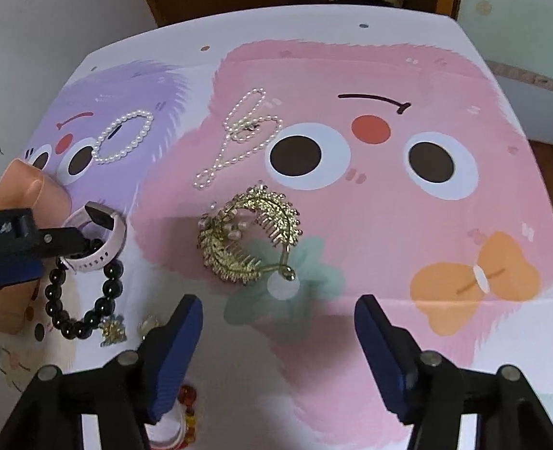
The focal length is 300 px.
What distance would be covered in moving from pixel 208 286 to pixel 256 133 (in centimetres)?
13.5

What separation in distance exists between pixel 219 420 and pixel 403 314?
13.5 centimetres

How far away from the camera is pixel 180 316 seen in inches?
3.66

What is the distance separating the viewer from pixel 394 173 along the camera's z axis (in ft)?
0.694

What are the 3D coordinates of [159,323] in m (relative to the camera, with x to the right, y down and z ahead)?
(-0.082, 0.069, 0.188)

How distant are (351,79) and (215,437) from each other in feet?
1.064

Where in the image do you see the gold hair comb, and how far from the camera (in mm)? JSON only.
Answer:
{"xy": [250, 235], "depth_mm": 207}

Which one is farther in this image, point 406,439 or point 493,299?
point 493,299

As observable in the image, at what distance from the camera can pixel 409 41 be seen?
288 millimetres

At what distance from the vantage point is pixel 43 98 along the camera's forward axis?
2.304ft

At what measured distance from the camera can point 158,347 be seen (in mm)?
77

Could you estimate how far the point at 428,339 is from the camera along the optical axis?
157mm

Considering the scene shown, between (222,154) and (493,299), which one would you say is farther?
(222,154)

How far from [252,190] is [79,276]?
0.171 meters

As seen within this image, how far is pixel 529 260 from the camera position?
0.162 meters

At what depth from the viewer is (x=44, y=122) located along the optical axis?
0.348 m

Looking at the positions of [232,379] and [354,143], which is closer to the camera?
[232,379]

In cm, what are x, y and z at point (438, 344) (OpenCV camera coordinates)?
(10.2, 7.6, 15.5)
